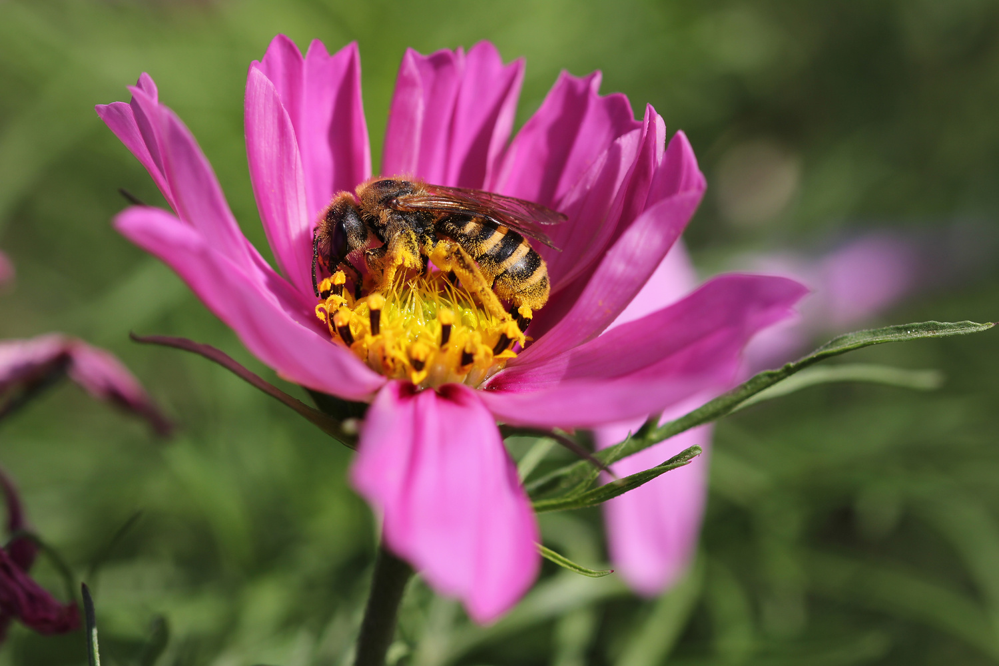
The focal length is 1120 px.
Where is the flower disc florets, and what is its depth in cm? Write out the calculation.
Pixel: (419, 331)
Edges: (316, 307), (521, 346)
Size in pixels = sqrt((521 - 316)^2 + (346 - 307)^2) = 209 px
True size: about 1.2 cm
Distance from the camera = focal length * true size / size in pixels = 1120 * 1.2 / 209 = 6.4 cm
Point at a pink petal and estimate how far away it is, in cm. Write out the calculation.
Pixel: (645, 358)
Edges: (501, 418), (803, 293)
Size in pixels = sqrt((803 - 501)^2 + (418 - 293)^2) = 327 px
True size: about 1.5 cm
Distance from the camera = focal length * true size / size in pixels = 1120 * 1.5 / 327 = 5.1 cm
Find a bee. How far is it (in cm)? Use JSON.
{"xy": [441, 240], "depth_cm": 7.8}
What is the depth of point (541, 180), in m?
0.068
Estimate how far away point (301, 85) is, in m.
0.063
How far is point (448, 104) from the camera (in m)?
0.067
